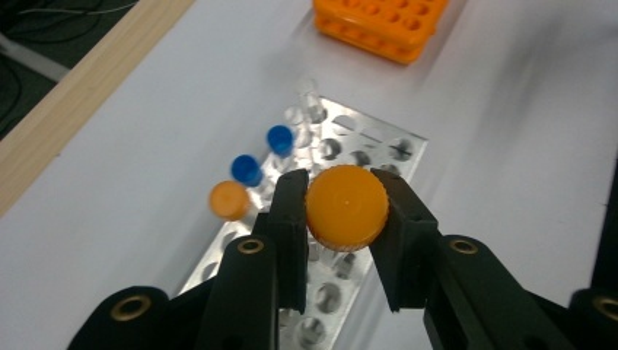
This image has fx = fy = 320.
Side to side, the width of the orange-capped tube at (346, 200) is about 22 mm.
